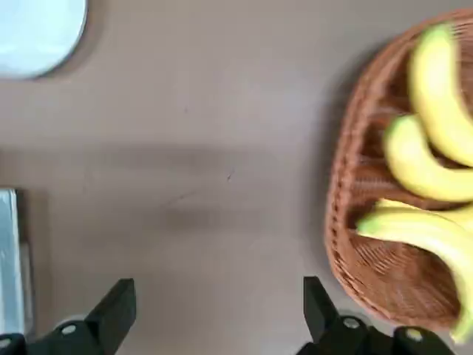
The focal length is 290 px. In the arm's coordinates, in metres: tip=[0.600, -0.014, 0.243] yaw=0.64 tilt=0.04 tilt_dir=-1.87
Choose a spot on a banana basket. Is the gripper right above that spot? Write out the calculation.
Banana basket: pixel (398, 192)
Where the gripper would land: (237, 196)
Offset right in the picture: about 0.188 m
Offset up in the picture: about 0.013 m
Picture right, in the arm's axes = (cos(yaw), sin(yaw)) = (cos(0.64), sin(0.64)) = (0.802, 0.597)
Picture up, in the arm's axes = (-sin(yaw), cos(yaw)) = (-0.597, 0.802)
Move = offset right * picture right + offset up * picture up = 0.188 * (0.802, 0.597) + 0.013 * (-0.597, 0.802) = (0.143, 0.123) m
Goal = tip + move = (0.600, -0.014) + (0.143, 0.123) = (0.743, 0.109) m
Distance to move = sqrt(0.143^2 + 0.123^2) = 0.189 m
Lined up (within 0.02 m)? 0.189 >= 0.02, so no
